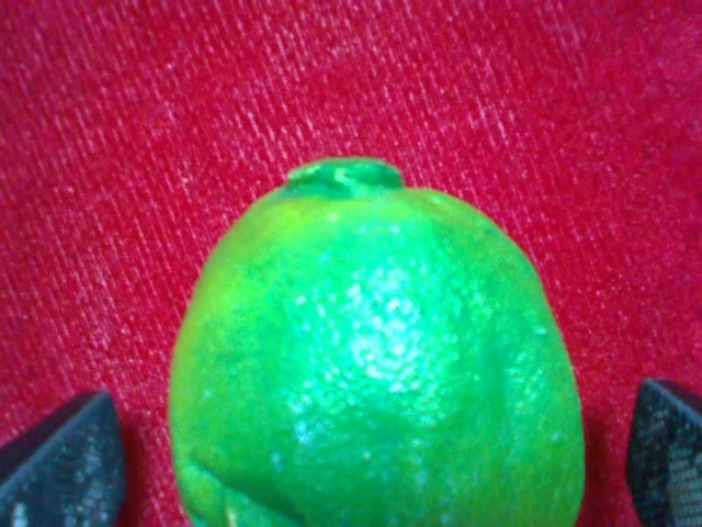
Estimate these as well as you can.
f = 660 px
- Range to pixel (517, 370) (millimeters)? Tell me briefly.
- 83 millimeters, roughly.
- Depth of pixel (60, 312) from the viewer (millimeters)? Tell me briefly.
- Around 139 millimeters.
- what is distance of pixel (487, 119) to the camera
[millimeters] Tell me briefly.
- Estimated at 140 millimeters.
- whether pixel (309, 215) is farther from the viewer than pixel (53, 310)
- No.
